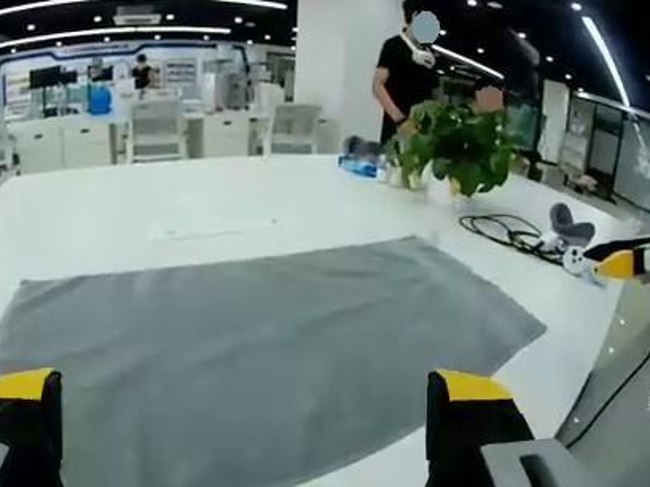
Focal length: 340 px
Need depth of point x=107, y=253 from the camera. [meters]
0.456 meters
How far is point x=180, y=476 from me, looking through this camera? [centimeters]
19.4 centimeters
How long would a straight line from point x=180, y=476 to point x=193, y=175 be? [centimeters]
85.0 centimeters
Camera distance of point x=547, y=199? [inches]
49.8 inches
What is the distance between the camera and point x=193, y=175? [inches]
35.6 inches
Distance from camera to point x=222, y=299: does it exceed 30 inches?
no
